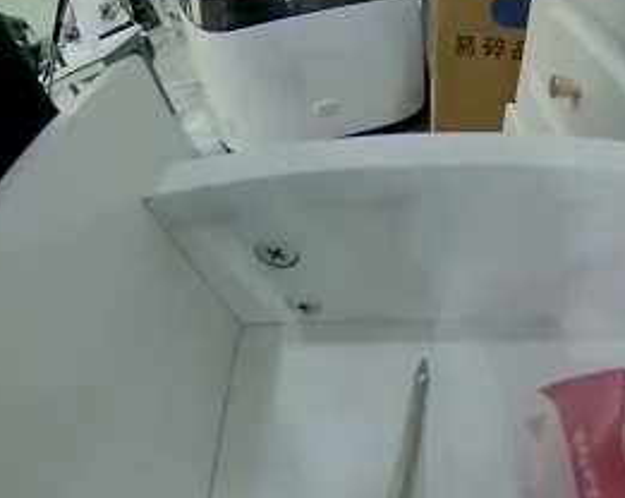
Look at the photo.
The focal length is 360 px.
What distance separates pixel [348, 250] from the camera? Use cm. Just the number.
12.5

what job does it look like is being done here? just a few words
probably screwing something together

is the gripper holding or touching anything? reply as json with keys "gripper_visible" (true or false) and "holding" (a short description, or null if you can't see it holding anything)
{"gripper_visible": false, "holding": null}

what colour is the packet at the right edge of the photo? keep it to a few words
pinkish red and whitish

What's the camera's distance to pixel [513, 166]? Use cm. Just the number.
9.2

